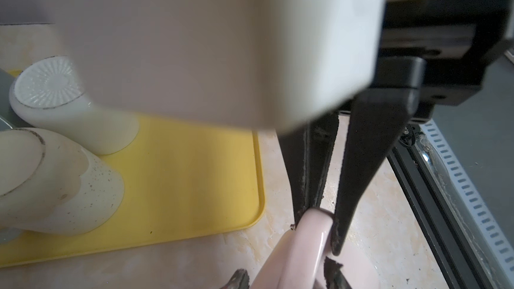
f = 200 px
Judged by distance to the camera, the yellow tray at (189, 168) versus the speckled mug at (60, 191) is farther.
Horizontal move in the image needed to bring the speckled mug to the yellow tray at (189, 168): right.
